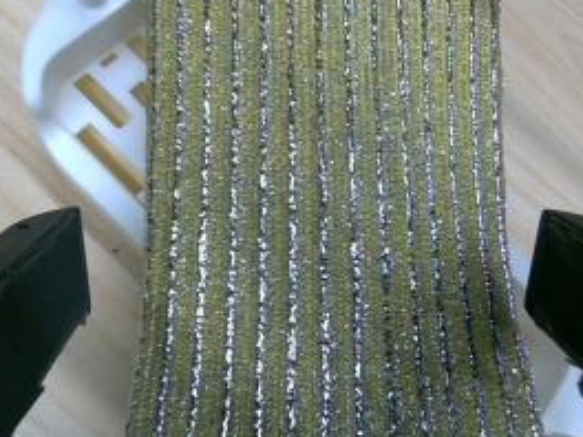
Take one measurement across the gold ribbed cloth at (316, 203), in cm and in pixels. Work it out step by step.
Actual span ≈ 7.7 cm
Edges: (149, 203), (502, 203)
Apparent span = 502 - 149 = 353 px
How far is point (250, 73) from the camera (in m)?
0.103
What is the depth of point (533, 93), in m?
0.171
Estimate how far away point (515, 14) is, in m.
0.178
